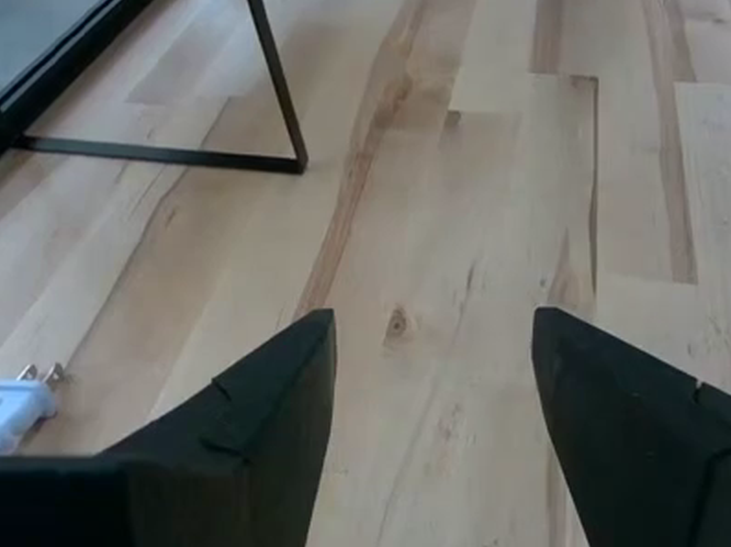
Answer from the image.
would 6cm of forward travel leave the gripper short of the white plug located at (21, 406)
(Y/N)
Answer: Y
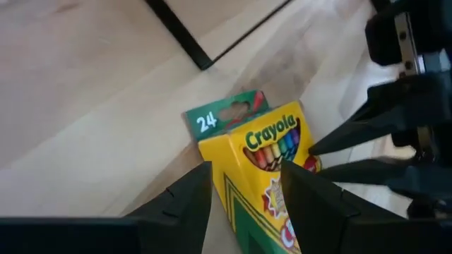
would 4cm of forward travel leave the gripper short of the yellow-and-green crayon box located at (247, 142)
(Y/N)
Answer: N
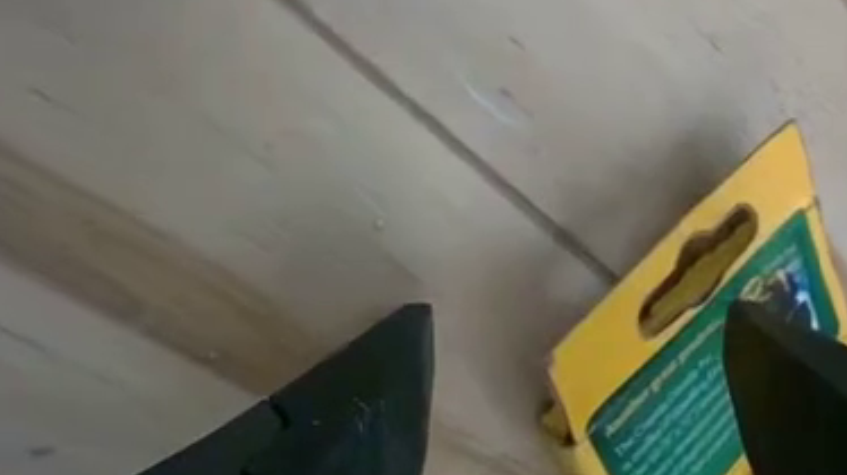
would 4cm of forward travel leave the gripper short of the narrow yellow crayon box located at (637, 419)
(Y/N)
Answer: N
